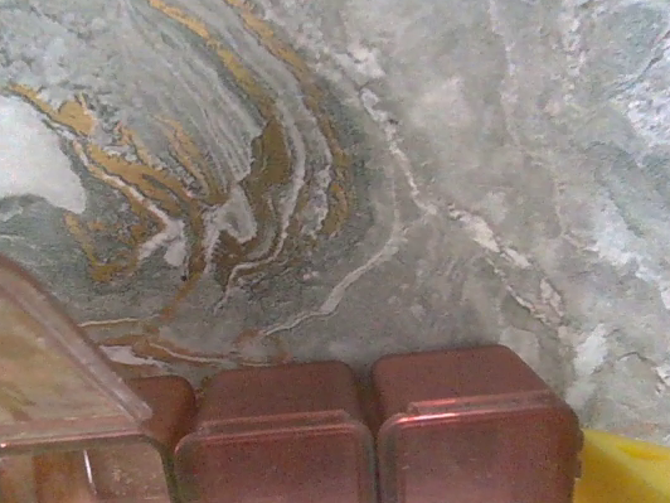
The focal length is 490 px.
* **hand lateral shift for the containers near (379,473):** 0.4 inches to the right
